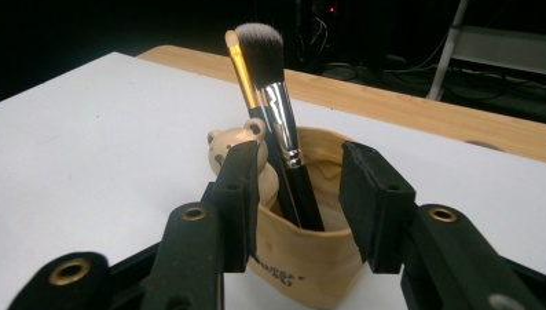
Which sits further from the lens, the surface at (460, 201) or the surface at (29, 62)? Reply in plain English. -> Comparing how far the surface at (29, 62) and the surface at (460, 201) are from the camera, the farther is the surface at (29, 62).
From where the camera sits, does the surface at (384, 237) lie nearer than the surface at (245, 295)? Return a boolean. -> true
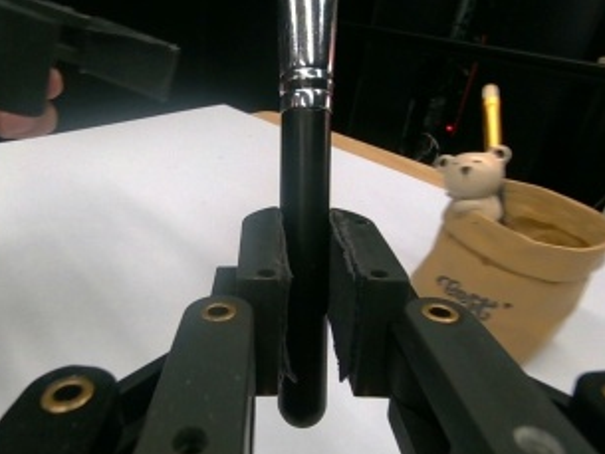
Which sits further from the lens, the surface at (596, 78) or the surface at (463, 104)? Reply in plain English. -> Comparing how far the surface at (463, 104) and the surface at (596, 78) are from the camera, the farther is the surface at (463, 104).
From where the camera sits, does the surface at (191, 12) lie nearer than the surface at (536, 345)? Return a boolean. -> false
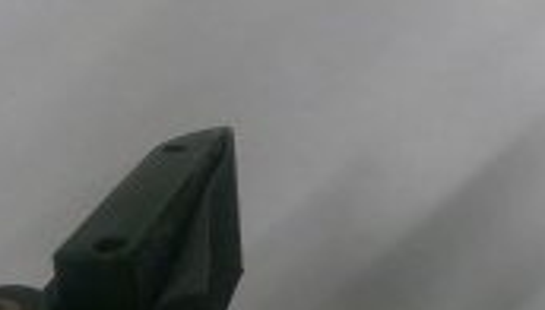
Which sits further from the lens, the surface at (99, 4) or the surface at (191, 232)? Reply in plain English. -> Comparing how far the surface at (191, 232) and the surface at (99, 4) are from the camera, the farther is the surface at (99, 4).
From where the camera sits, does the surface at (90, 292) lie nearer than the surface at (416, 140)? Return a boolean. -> true
